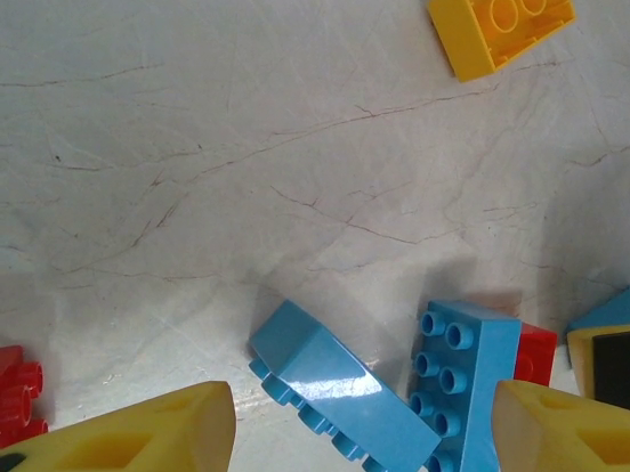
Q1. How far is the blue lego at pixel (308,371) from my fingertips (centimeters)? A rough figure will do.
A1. About 4 centimeters.

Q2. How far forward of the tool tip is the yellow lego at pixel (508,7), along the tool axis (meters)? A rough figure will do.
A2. 0.11 meters or so.

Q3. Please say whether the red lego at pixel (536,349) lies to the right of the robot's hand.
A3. yes

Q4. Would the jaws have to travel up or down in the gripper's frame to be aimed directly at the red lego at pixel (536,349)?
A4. Go down.

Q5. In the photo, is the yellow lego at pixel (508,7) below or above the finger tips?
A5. The yellow lego at pixel (508,7) appears above the finger tips in the photo.

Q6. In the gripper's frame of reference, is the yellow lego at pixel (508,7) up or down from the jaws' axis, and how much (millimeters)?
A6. It's 76 millimeters up in the gripper's frame.

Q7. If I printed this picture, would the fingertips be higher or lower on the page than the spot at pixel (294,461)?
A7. The fingertips are higher in the picture.

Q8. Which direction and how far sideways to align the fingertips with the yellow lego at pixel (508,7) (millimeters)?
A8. 53 millimeters right.

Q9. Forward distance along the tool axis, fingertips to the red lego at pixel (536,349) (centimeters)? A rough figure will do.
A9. Around 7 centimeters forward.

